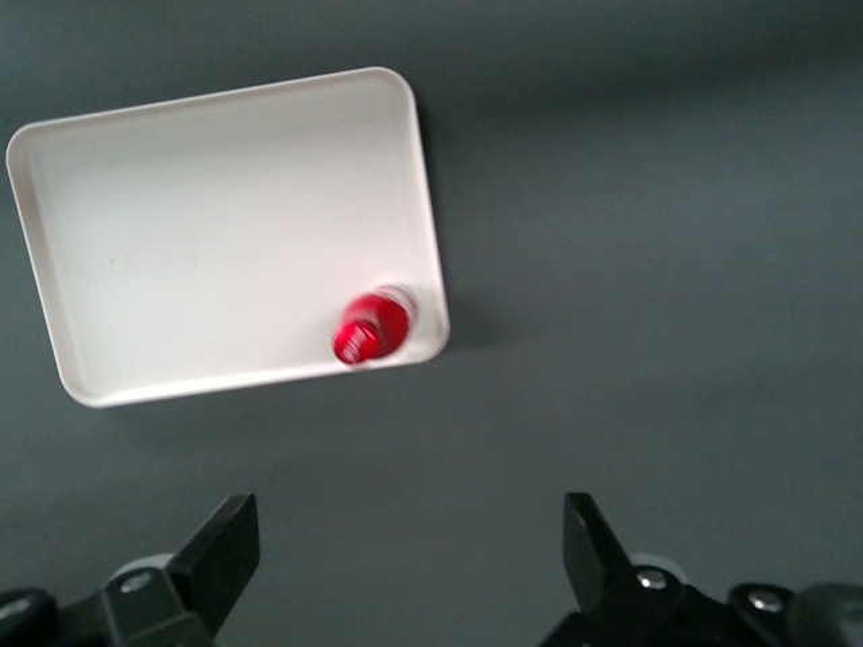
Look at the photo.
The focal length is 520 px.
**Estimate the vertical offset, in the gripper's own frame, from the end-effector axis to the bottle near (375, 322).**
0.028 m up

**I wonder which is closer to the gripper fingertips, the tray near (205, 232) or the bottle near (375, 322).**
the bottle

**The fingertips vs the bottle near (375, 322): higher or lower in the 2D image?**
lower

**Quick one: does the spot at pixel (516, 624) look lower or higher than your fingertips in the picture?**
lower

